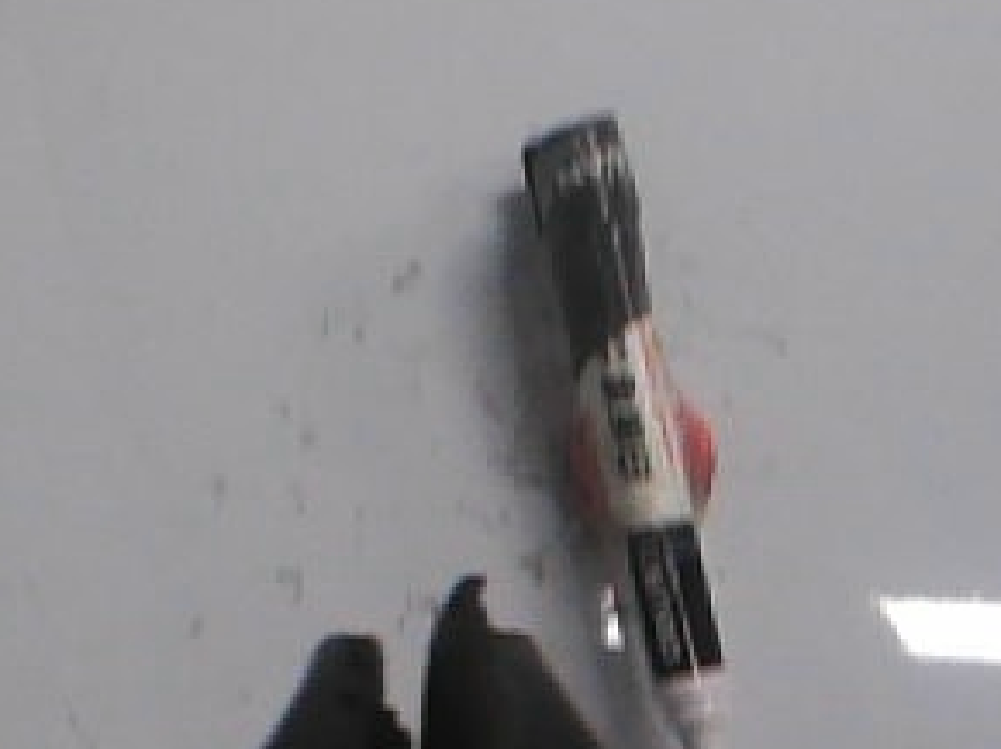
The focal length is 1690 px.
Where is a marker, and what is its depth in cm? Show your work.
Pixel: (643, 446)
Edge pixels: (548, 134), (724, 730)
Apparent size = sqrt((724 - 548)^2 + (730 - 134)^2) = 621 px
Physical size: about 12.1 cm
Depth = focal length * physical size / apparent size = 1690 * 12.1 / 621 = 32.9 cm
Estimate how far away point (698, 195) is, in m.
0.363
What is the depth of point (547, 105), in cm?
36.7
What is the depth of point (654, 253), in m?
0.361
